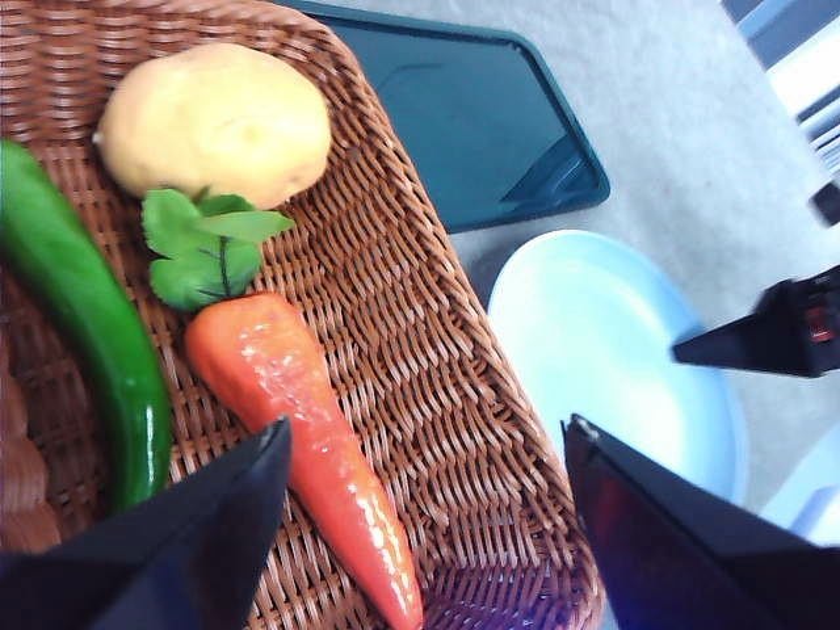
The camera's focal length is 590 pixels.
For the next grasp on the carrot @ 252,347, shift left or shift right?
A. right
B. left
B
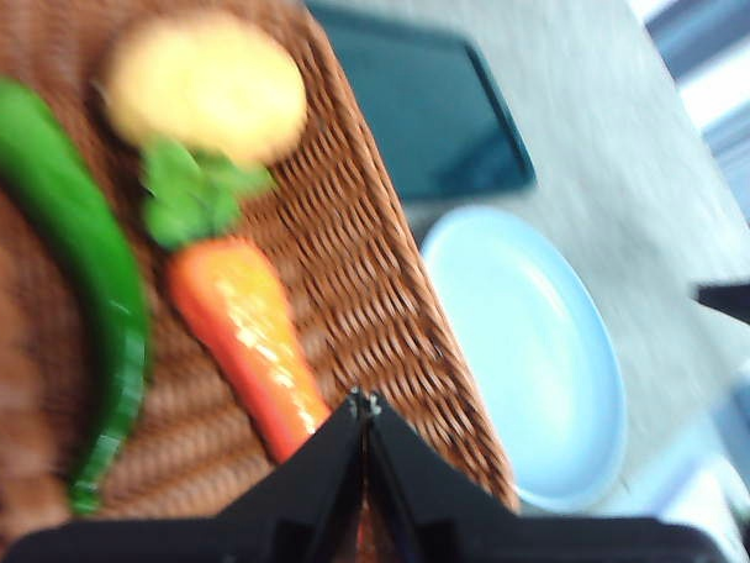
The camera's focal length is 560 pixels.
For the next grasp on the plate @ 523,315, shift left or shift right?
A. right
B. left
A
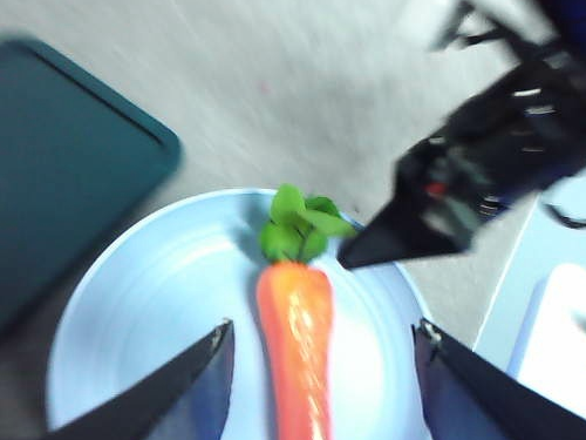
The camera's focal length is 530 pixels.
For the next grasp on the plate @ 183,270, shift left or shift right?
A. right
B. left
B
